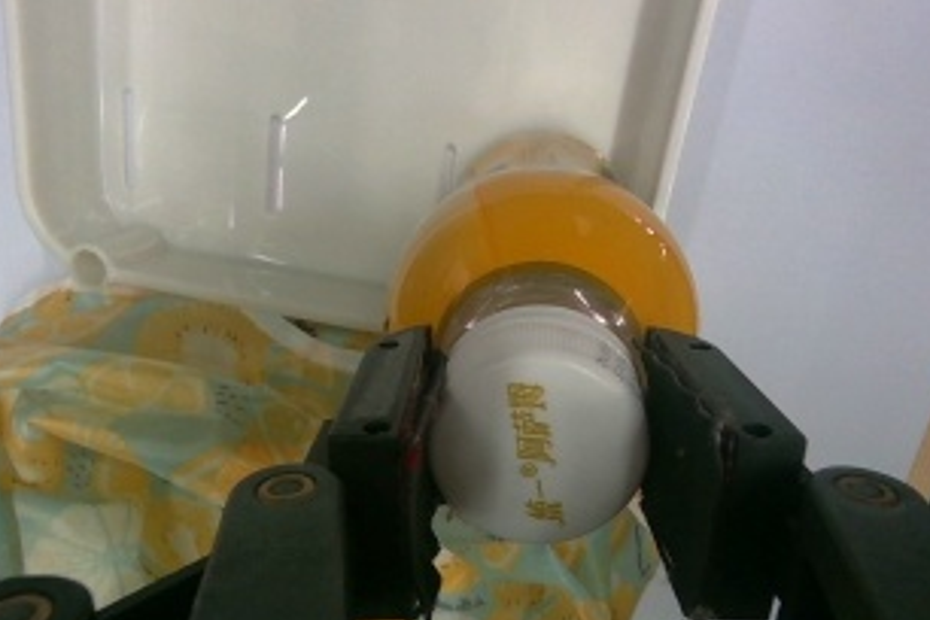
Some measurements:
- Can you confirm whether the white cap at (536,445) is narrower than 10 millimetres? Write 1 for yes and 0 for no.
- 0
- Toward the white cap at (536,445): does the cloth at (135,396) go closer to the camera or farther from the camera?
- Closer
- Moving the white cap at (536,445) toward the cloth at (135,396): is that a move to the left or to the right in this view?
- Left
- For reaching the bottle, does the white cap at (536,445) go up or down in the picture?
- Up
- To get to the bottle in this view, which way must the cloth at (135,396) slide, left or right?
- Right
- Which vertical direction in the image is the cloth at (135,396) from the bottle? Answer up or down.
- Down
